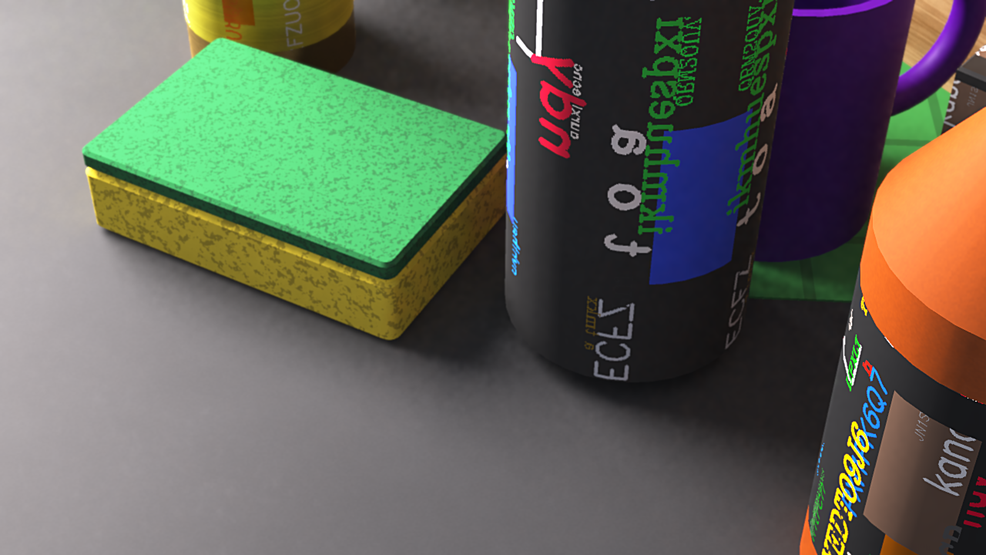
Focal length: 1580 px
Please determine whether the spot at pixel (x=984, y=154) is closer to the camera than the spot at pixel (x=965, y=112). Reply YES or NO. YES
what depth is the sponge seen at (x=301, y=184) at
In meters, please. The sponge seen at (x=301, y=184) is at a depth of 0.418 m.
Camera distance of the spot at pixel (x=972, y=76) in meters? The spot at pixel (x=972, y=76) lies at roughly 0.375 m from the camera.
the spot at pixel (x=377, y=286) vs the spot at pixel (x=444, y=93), which is further away Comparing how far the spot at pixel (x=377, y=286) and the spot at pixel (x=444, y=93) are from the camera, the farther is the spot at pixel (x=444, y=93).
Let me check the distance from the spot at pixel (x=965, y=112) to the sponge seen at (x=301, y=184). In meters, please. A string stretched from the spot at pixel (x=965, y=112) to the sponge seen at (x=301, y=184) would measure 0.169 m.
Say the depth of the spot at pixel (x=799, y=428). In meters, please. The distance between the lens and the spot at pixel (x=799, y=428) is 0.392 m.
I want to know how far the spot at pixel (x=762, y=358) is from the camera. In meters, please. Judging by eye, the spot at pixel (x=762, y=358) is 0.410 m from the camera.
